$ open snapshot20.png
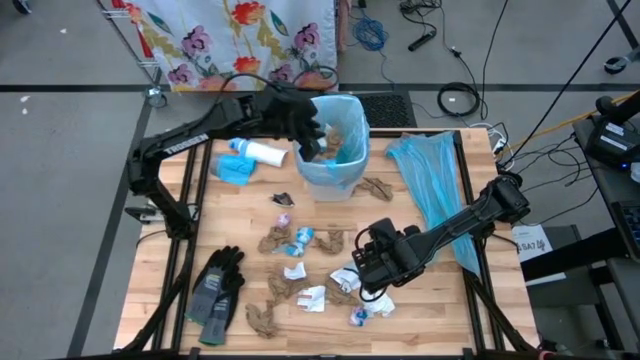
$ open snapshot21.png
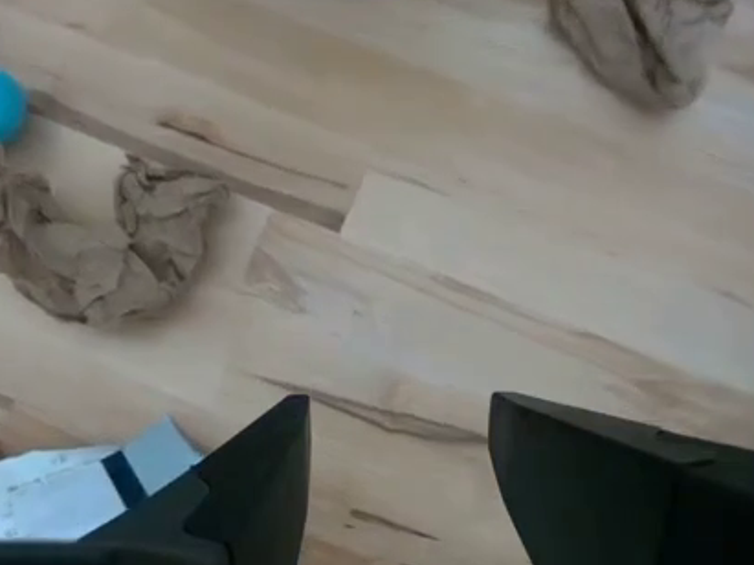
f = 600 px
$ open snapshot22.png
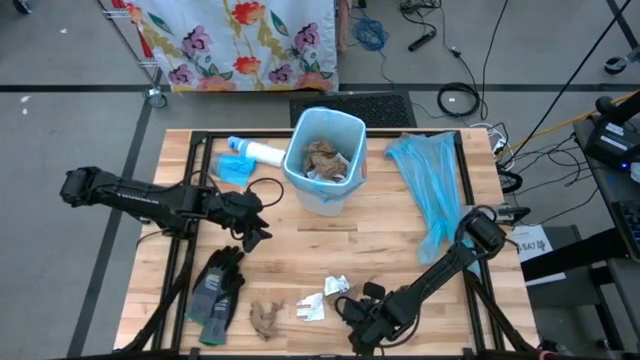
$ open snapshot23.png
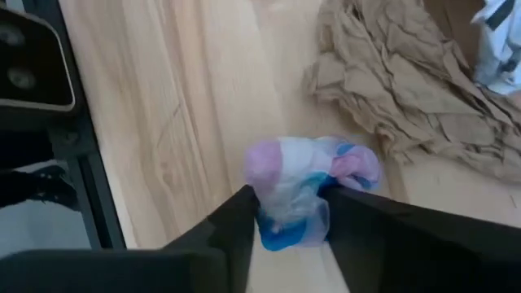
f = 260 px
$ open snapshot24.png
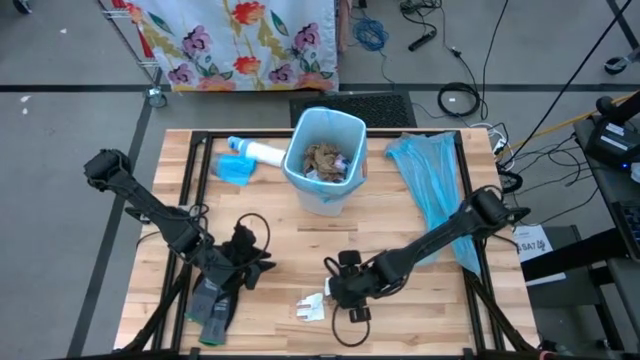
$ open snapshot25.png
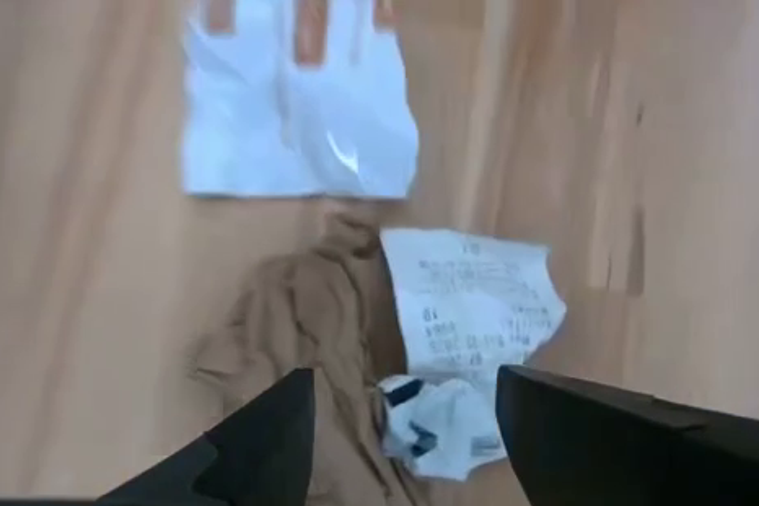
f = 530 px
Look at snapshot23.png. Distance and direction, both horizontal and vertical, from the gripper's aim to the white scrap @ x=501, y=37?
Right 6.9 cm; up 6.0 cm

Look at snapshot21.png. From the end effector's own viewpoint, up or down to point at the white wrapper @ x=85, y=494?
Down

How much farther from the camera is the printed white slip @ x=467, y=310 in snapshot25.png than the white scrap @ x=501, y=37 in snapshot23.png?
6.6 cm

